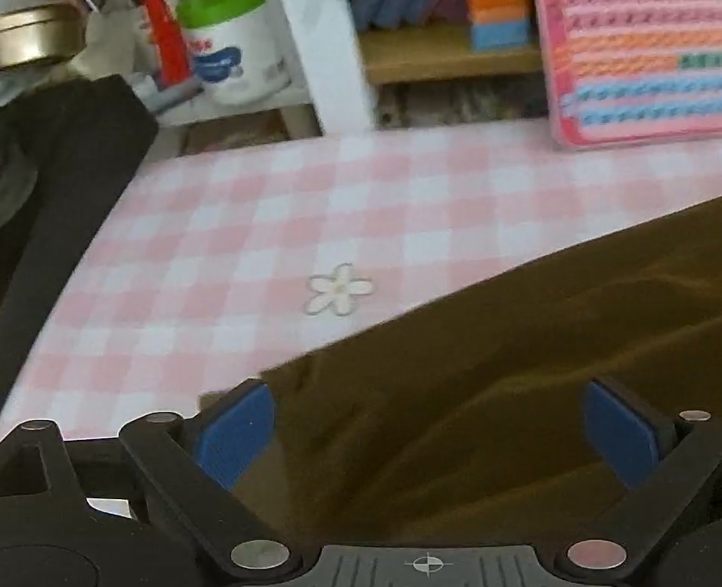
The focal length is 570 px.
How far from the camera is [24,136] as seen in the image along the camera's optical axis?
42.2 centimetres

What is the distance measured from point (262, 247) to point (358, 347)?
0.470ft

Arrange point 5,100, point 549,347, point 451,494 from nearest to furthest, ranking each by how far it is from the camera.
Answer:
point 451,494, point 549,347, point 5,100

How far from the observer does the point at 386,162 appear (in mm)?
385

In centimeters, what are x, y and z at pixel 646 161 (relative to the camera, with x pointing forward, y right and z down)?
(32.7, 18.1, -8.3)

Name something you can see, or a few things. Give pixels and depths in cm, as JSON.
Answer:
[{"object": "brown garment", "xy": [698, 333], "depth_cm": 20.8}, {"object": "white tub", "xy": [232, 39], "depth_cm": 43.9}]

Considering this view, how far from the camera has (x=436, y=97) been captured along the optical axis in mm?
438

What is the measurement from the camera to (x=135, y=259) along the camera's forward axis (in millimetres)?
382

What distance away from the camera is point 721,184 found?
29.8 centimetres

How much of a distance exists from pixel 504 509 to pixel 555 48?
0.904 ft

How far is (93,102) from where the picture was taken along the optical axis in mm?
441

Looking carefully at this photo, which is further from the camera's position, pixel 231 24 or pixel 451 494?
pixel 231 24

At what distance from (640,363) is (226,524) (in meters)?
0.19

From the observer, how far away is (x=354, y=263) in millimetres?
328

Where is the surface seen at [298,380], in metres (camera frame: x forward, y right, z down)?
(0.235, -0.026, 0.036)

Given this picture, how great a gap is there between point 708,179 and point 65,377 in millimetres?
417

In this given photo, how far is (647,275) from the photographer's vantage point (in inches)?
9.40

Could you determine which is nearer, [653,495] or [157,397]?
[653,495]
